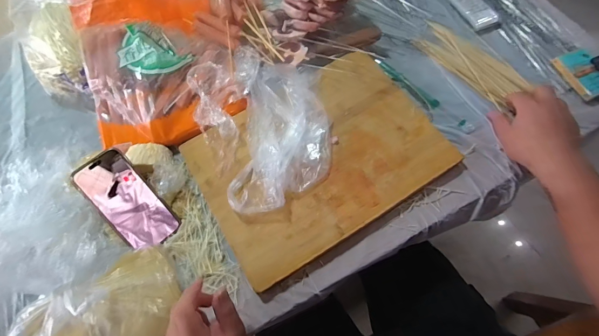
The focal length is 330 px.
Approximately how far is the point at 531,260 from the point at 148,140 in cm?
127.0

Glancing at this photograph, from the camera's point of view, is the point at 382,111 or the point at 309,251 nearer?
the point at 309,251

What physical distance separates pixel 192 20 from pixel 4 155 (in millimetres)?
428

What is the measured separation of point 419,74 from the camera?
612mm

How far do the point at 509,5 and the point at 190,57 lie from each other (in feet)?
2.09

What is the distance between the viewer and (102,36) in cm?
57.0

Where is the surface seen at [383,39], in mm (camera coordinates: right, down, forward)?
(165, -252, 644)

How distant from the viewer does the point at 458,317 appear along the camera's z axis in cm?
56.1

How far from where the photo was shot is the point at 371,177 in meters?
0.51

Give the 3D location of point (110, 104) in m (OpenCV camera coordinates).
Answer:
(-0.323, -0.109, 0.563)

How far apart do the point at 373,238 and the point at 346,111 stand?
0.22 m

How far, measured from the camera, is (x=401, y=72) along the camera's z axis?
24.25 inches

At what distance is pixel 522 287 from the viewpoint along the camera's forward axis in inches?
45.35

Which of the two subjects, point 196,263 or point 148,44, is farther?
point 148,44

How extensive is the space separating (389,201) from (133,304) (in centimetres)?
38.7

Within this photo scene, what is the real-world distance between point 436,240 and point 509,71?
2.591 ft

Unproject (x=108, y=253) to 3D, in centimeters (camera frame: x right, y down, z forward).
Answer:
(-29.1, 13.1, 50.1)

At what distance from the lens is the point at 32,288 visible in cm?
42.7

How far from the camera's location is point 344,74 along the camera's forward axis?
0.60 meters

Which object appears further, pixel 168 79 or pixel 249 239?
pixel 168 79

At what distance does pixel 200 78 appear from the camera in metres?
0.56
